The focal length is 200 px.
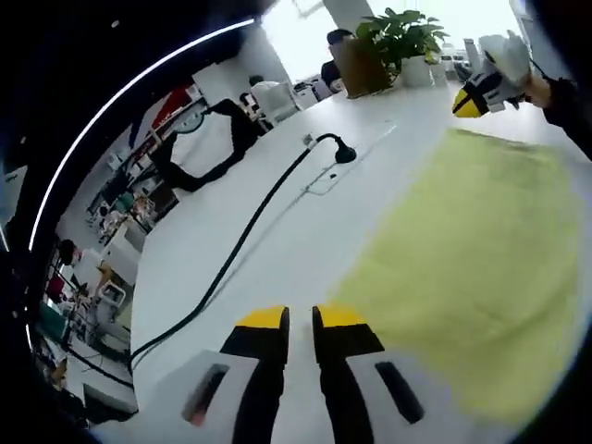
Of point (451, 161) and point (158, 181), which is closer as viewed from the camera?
point (451, 161)

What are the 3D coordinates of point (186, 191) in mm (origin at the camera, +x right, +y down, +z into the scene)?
(-469, -116, 678)

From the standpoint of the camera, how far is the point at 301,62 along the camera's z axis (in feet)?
8.958

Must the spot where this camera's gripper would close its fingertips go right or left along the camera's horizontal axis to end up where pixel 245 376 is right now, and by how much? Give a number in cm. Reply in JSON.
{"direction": "left", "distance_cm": 1.7}

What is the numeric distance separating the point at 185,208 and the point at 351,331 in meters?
0.636

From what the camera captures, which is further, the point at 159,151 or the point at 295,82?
the point at 295,82

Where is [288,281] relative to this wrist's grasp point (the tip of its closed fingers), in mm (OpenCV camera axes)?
(-12, 12, 65)

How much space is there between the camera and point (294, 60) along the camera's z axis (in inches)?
109.32

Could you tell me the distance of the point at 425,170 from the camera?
0.211m

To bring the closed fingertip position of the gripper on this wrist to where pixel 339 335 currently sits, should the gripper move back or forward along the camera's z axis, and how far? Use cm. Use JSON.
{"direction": "back", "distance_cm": 4.7}

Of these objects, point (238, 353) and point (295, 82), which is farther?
point (295, 82)

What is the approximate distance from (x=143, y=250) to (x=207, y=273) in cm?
49.3

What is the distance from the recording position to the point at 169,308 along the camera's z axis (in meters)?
0.232

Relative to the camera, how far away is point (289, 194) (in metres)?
0.312

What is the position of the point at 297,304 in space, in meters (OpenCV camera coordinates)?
(-0.005, 0.077, 0.165)

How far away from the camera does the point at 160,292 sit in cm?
27.6

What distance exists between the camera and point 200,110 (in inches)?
142.38

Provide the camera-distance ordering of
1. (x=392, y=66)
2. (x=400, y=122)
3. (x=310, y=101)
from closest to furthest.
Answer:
(x=400, y=122) → (x=392, y=66) → (x=310, y=101)

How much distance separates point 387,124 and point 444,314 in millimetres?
392

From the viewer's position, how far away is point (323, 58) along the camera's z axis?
7.870 feet

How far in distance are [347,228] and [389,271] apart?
0.073 m

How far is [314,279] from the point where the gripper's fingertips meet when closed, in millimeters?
56

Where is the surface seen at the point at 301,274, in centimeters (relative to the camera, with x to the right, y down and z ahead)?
(-0.1, 5.5, 19.0)

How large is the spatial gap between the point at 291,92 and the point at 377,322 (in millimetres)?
2709

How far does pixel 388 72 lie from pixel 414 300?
0.872 metres

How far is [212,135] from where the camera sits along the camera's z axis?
0.737m

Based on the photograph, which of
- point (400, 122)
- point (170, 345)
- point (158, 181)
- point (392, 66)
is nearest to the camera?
point (170, 345)
